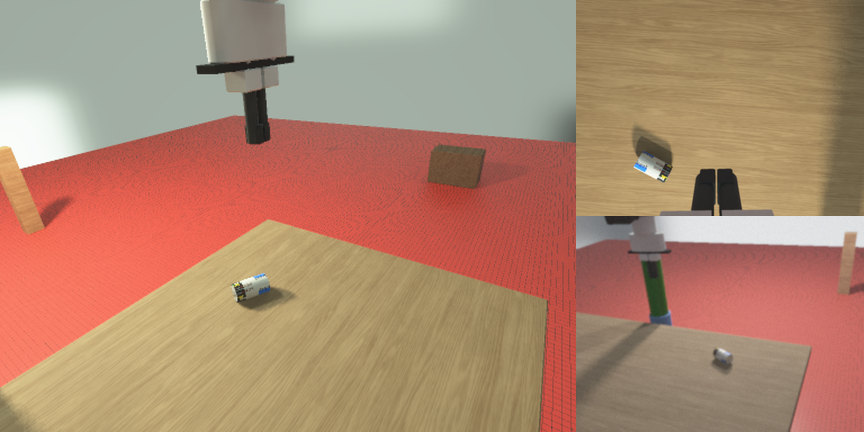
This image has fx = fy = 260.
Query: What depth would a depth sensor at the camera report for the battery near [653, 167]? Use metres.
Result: 0.467 metres.
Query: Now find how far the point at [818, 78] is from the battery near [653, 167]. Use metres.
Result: 0.329 metres.
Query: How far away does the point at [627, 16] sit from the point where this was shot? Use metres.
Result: 0.438 metres.
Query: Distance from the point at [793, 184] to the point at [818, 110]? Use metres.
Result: 0.152 metres.
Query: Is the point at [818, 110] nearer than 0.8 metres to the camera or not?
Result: Yes.
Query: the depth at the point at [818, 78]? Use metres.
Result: 0.462 metres.
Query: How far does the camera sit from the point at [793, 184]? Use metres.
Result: 0.510 metres.
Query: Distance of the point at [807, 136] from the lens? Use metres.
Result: 0.487 metres.
